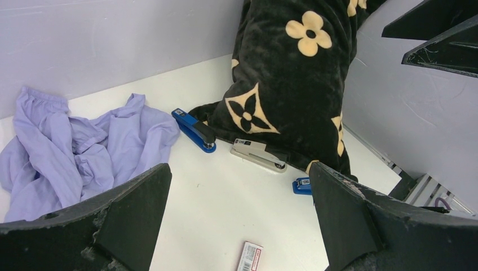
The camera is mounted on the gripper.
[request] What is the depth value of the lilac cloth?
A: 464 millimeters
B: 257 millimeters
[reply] A
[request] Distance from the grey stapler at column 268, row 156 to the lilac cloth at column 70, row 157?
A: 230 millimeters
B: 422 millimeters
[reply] B
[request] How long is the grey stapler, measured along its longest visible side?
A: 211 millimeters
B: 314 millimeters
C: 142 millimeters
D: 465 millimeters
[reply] C
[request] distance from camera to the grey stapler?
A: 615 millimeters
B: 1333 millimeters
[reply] A
